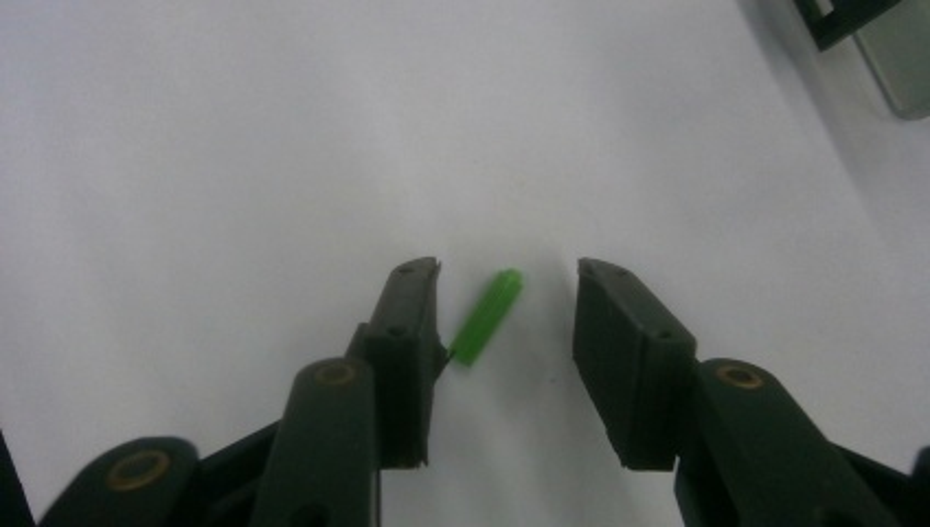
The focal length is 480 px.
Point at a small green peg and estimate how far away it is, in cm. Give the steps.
Location: (485, 319)
Edge pixels: (458, 361), (516, 270)
Size in the image = sqrt((516 - 458)**2 + (361 - 270)**2) = 108 px
Real size ~ 2.6 cm
Depth = focal length * real size / size in the image = 480 * 2.6 / 108 = 11.6 cm
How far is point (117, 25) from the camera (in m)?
0.123
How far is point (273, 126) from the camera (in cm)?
12.0
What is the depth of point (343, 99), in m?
0.120
